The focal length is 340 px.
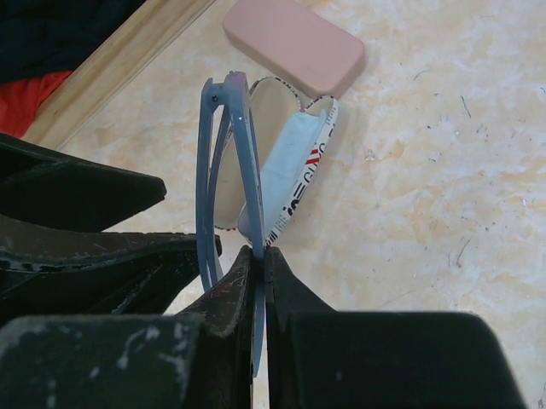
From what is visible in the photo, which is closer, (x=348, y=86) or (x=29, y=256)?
(x=29, y=256)

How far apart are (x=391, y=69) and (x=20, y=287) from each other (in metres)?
0.36

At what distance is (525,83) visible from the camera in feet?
1.02

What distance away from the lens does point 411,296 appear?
0.977 ft

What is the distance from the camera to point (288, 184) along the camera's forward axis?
331mm

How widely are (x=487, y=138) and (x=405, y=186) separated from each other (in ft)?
0.28

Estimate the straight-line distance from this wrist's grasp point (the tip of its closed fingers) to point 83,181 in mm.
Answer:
91

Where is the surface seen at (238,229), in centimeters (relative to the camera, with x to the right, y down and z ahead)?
(-3.5, 2.3, 33.9)

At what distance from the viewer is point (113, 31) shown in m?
0.39

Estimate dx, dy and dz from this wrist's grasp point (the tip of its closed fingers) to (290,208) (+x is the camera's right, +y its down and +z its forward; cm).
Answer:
(1.9, -1.9, 14.5)

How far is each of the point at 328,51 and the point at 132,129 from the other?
251 mm

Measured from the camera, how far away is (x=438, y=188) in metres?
0.31

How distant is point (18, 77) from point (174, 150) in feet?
0.60

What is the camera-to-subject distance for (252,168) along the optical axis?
0.10 meters

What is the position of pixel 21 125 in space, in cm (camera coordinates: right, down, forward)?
(-28.7, -9.3, 37.7)

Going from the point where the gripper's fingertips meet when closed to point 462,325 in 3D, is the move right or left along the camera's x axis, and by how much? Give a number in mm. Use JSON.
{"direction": "right", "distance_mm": 23}

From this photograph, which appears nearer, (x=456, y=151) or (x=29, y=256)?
(x=29, y=256)

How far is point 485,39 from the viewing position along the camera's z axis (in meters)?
0.33

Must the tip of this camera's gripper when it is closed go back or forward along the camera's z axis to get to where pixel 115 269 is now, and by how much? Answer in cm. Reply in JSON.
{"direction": "back", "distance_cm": 3.2}

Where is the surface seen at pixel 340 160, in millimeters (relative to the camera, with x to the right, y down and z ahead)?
(69, -47, 340)

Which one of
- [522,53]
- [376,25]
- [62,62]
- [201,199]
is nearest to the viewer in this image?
[201,199]

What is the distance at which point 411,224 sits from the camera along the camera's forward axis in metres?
0.31

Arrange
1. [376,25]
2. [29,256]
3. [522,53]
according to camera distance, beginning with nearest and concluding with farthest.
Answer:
[29,256]
[522,53]
[376,25]

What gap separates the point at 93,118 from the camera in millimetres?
435

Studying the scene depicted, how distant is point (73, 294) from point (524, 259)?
329 millimetres

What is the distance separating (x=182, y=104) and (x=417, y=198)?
0.29 metres

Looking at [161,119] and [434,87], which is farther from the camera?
[161,119]
